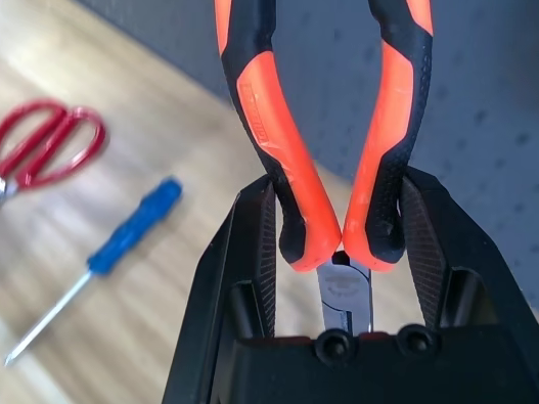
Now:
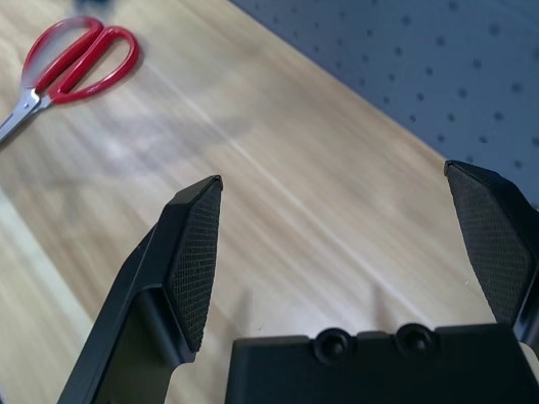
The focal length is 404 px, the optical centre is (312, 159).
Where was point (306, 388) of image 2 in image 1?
on the gripper
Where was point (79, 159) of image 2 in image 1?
[52, 244]
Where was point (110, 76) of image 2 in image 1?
[79, 159]
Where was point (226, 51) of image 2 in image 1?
[190, 126]
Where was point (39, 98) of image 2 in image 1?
[5, 185]
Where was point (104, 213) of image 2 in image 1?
[83, 297]
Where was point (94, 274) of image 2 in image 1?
[77, 361]
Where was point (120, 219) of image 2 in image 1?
[99, 301]
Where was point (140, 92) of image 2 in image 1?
[110, 172]
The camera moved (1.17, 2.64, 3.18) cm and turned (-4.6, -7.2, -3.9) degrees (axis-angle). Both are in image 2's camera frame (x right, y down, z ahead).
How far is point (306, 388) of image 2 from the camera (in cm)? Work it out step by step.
Match in image 1: it moves with the camera, so can't triangulate
Depth ≈ 6.0 cm
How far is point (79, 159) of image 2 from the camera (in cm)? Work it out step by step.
Match in image 1: (52, 244)
Lens distortion: small
Without the rotation = (52, 244) rotated by (4.6, 7.2, 3.9) degrees = (118, 191)
Disparity in x = 118 − 79 = 39 px
Pixels from centre = 118 − 312 = -194 px
Depth = (focal length × move right − pixels from centre × move ahead) ÷ disparity = (404 × 1.17 − (-194) × 3.18) ÷ 39 = (472.68 − (-616.92)) ÷ 39 = 1089.6 ÷ 39 = 27.9 cm
